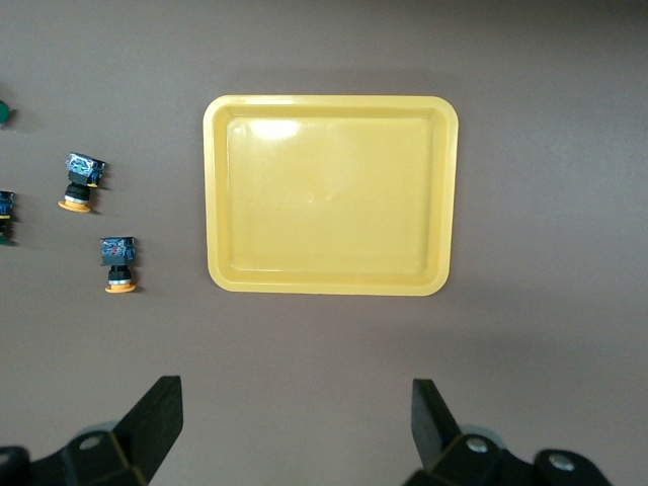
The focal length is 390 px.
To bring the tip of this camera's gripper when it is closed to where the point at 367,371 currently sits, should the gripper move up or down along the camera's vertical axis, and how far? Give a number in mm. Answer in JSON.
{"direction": "down", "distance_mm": 131}

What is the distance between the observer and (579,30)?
1.649ft

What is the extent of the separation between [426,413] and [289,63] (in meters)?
0.51

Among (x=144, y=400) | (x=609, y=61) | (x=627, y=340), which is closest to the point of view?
(x=144, y=400)

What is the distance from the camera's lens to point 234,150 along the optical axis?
548 millimetres

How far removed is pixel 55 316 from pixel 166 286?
0.19 m

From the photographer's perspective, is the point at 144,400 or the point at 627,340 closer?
the point at 144,400

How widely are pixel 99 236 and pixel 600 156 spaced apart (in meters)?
0.72

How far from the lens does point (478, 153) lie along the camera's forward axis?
0.53m

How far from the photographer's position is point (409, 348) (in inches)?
22.85

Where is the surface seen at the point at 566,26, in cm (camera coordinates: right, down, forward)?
(31.1, -28.2, 50.3)

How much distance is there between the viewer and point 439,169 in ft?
1.72

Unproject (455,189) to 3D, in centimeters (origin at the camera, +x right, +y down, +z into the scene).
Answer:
(17.8, -7.6, 54.2)

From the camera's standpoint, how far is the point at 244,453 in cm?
62.2

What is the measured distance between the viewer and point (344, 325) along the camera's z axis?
579 mm

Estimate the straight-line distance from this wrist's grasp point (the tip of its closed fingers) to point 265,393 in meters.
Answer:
0.48

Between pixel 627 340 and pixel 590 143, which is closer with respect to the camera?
pixel 590 143

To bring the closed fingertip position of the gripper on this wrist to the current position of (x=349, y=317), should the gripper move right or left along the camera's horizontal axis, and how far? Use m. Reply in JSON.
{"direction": "right", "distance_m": 0.045}

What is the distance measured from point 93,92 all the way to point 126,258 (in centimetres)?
23.7

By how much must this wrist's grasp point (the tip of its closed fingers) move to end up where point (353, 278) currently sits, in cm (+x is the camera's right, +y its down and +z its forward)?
(5.0, -1.1, 39.7)

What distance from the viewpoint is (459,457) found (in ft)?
0.33

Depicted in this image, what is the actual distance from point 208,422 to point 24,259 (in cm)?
37.6

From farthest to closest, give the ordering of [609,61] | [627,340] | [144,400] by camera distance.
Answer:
1. [627,340]
2. [609,61]
3. [144,400]

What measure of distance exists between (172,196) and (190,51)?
7.92 inches

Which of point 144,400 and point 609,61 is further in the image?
point 609,61

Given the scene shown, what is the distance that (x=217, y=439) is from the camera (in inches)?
24.43

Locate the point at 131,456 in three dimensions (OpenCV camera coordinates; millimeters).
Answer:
(-57, 61, 112)
